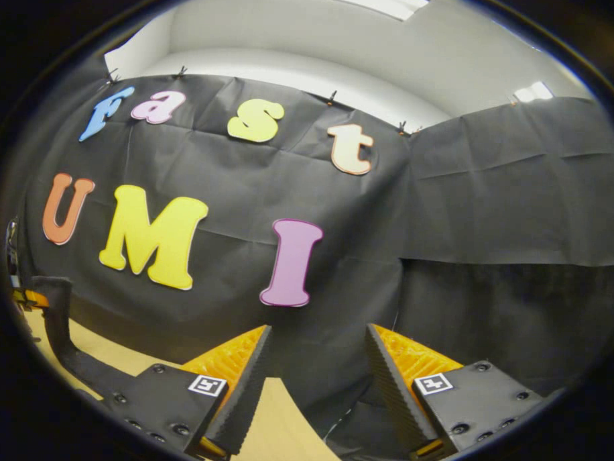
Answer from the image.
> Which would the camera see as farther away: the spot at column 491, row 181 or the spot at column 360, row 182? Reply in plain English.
Measured from the camera, the farther of the spot at column 491, row 181 and the spot at column 360, row 182 is the spot at column 360, row 182.
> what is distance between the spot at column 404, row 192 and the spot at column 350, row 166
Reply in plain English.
The actual distance between the spot at column 404, row 192 and the spot at column 350, row 166 is close to 274 mm.
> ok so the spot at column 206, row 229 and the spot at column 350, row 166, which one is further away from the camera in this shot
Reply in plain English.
In this photo, of the spot at column 206, row 229 and the spot at column 350, row 166, the more distant one is the spot at column 350, row 166.
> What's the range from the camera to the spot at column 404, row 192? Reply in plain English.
The camera sees the spot at column 404, row 192 at a depth of 866 mm.
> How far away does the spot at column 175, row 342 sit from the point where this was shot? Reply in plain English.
The z-distance from the camera to the spot at column 175, row 342 is 534 mm.
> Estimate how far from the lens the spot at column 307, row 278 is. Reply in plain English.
From where the picture was taken, the spot at column 307, row 278 is about 699 mm away.
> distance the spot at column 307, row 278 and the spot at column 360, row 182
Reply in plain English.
A straight line from the spot at column 307, row 278 to the spot at column 360, row 182 would be 443 mm long.
